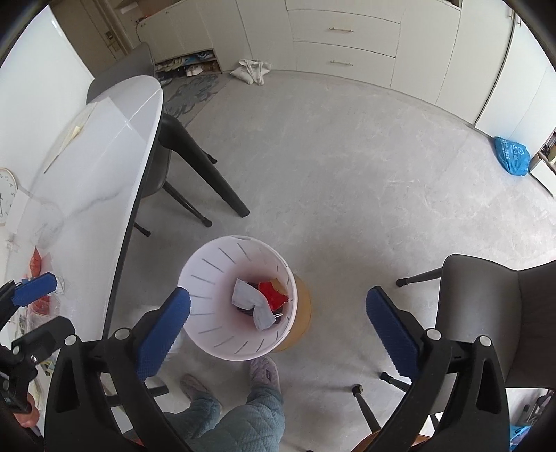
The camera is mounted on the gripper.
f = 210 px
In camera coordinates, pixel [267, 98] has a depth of 140 cm.
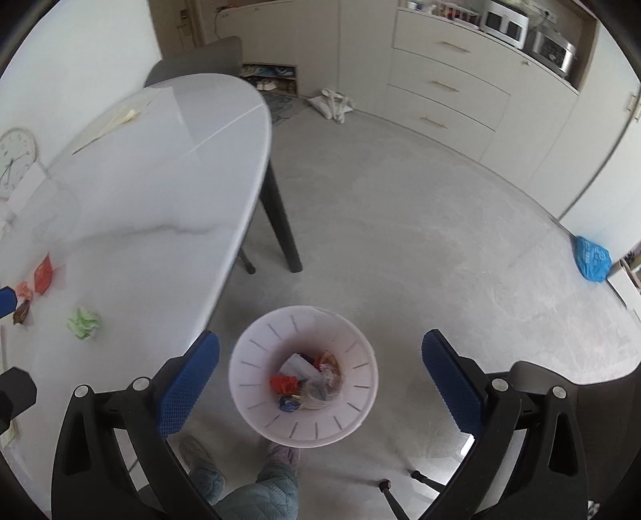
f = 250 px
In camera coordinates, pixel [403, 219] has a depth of 118 cm.
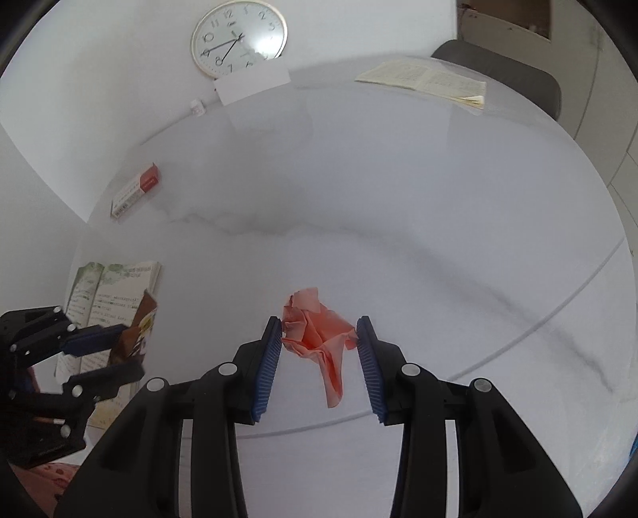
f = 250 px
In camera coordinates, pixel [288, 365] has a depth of 21 cm.
